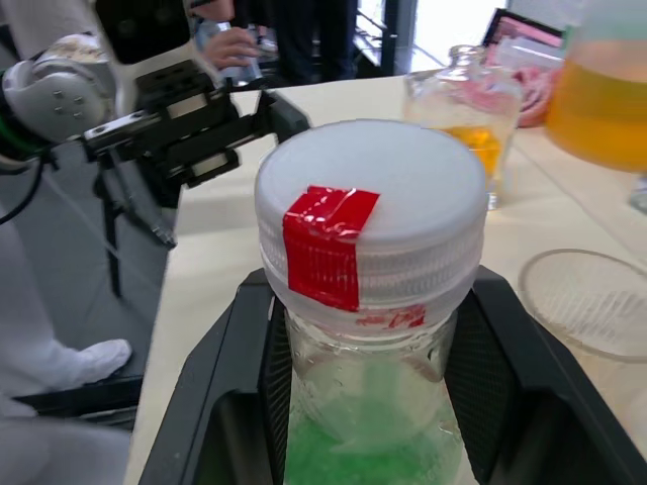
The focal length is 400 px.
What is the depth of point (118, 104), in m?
0.208
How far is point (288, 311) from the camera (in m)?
0.071
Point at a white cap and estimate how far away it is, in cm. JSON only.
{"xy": [419, 248], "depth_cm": 5.4}
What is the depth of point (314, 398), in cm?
8.2
